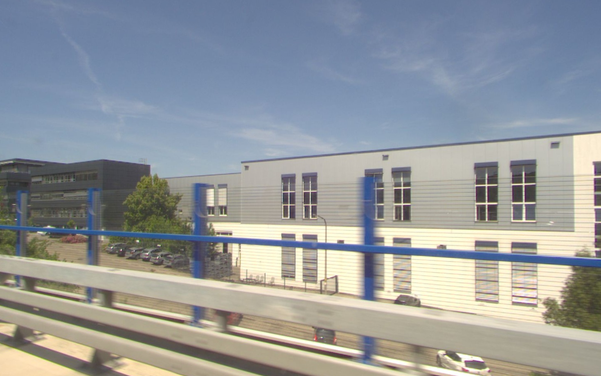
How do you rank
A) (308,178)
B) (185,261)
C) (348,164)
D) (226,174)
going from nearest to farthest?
(348,164) < (185,261) < (308,178) < (226,174)

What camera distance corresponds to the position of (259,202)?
2036 inches

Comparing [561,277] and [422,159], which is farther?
[422,159]

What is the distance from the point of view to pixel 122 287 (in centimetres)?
3918

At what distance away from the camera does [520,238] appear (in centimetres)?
3641

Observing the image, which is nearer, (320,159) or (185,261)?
(320,159)

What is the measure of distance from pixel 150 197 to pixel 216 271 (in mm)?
19528

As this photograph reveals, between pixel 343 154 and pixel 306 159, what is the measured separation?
16.1ft

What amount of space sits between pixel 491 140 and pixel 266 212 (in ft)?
87.4

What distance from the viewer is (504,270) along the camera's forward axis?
36903 millimetres

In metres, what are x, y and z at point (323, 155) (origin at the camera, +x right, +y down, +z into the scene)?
(2.65, -3.60, 47.24)

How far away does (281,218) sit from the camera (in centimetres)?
4973

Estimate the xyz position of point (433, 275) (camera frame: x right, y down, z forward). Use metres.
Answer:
(13.11, 8.39, 40.04)

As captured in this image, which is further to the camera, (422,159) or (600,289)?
(422,159)

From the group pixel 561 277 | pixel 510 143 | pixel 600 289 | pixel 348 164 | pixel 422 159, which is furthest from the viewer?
pixel 348 164

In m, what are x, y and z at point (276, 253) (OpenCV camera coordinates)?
(-3.03, 7.89, 49.95)

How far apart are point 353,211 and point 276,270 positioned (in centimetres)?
1255

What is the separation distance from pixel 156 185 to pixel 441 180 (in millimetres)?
46093

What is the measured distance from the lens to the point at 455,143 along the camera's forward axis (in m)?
39.7

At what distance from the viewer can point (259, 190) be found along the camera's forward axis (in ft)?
170

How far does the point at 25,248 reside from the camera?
6.39 meters

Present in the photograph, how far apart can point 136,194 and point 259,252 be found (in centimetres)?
2775

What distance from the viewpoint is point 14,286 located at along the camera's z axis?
6204 mm
